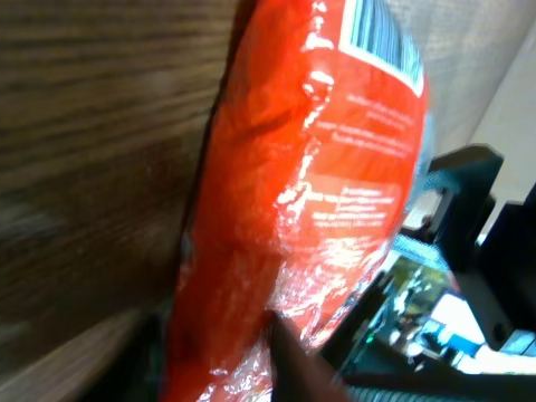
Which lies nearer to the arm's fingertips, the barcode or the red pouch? The red pouch — that one's closer.
